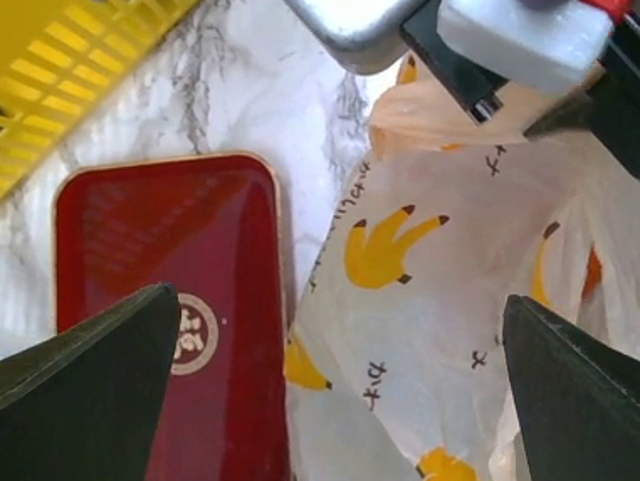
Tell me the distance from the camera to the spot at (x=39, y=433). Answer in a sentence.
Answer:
From where the picture was taken, the spot at (x=39, y=433) is about 9.9 cm away.
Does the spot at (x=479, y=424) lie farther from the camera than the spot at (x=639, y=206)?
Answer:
Yes
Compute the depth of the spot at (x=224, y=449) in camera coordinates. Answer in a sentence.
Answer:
Looking through the camera, the spot at (x=224, y=449) is about 45.3 cm away.
